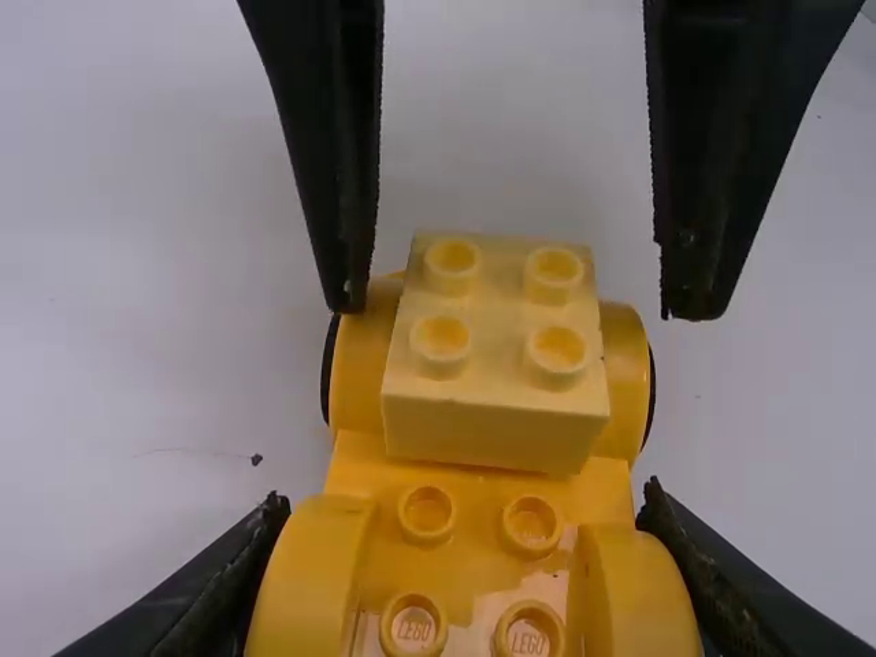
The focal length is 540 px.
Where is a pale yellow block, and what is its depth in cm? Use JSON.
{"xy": [496, 371], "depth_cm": 8.0}
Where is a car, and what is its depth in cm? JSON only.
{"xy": [513, 526], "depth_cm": 8.6}
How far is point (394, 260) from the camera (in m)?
0.15
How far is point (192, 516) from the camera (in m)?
0.10
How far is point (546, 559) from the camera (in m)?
0.08
